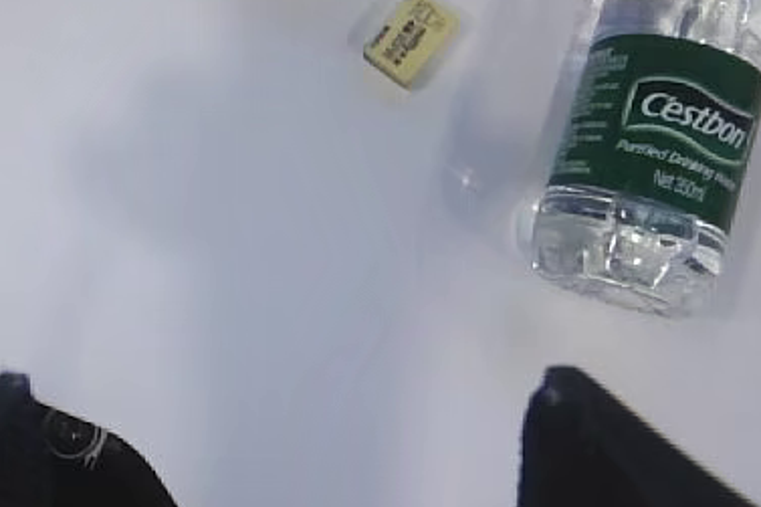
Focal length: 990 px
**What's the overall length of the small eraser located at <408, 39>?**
1.3 inches

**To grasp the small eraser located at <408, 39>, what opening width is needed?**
0.9 inches

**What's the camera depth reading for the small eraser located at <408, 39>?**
14.6 inches

